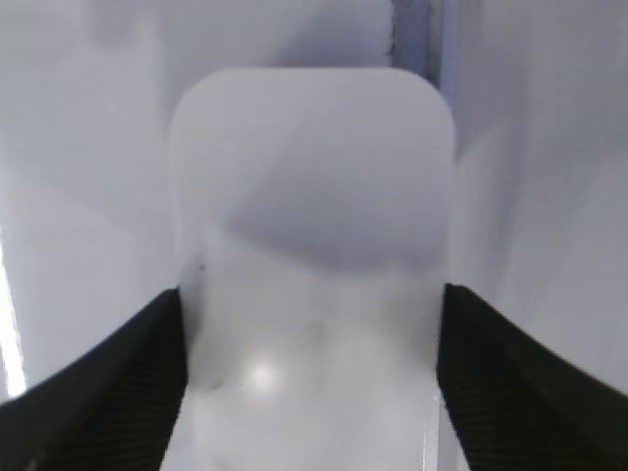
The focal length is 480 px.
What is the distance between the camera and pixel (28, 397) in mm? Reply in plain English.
Maybe 72 mm.

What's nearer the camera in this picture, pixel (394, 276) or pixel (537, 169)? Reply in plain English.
Pixel (394, 276).

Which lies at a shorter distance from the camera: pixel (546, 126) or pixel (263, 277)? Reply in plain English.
Pixel (263, 277), it seems.

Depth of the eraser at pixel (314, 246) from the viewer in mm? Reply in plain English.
Depth: 105 mm.

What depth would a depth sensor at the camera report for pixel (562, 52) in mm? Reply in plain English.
Estimated at 144 mm.

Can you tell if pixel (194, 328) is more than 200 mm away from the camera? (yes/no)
no

